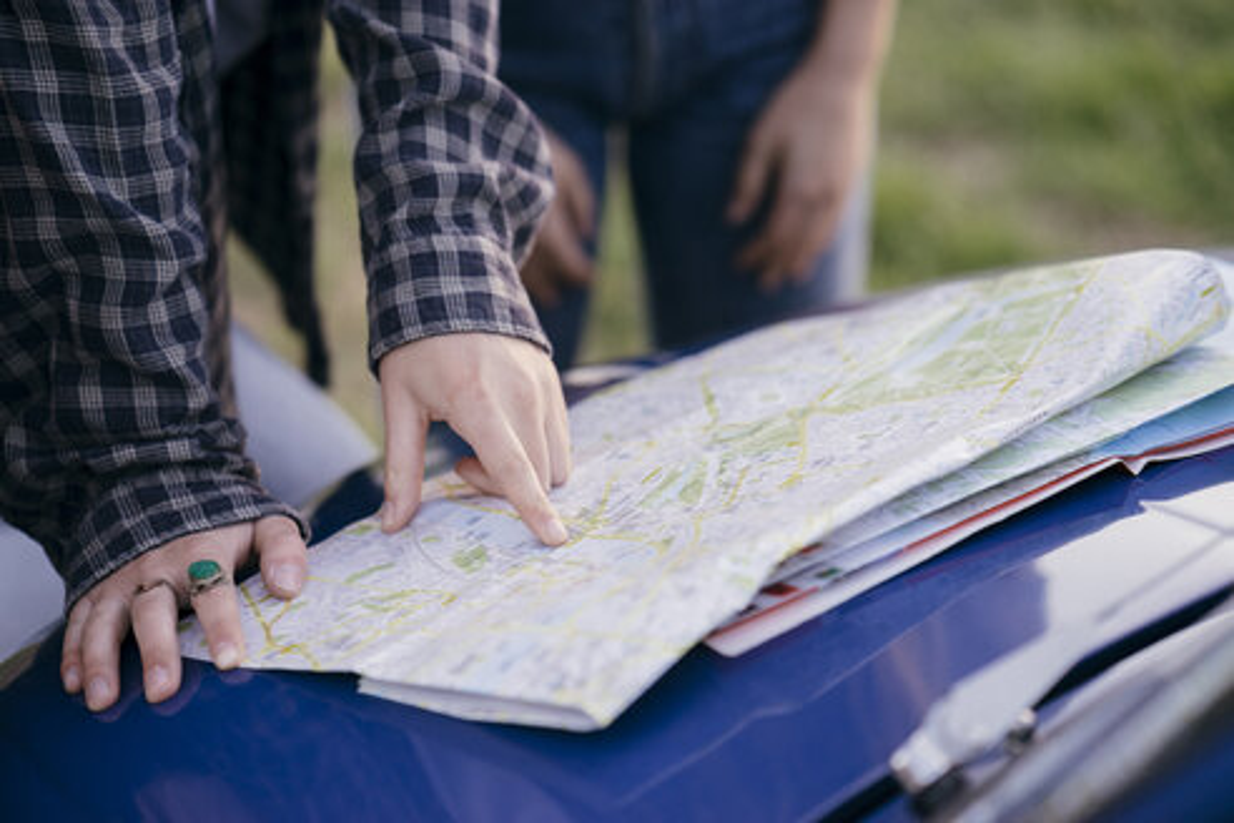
depth at the map at column 716, row 493 (mm): 836
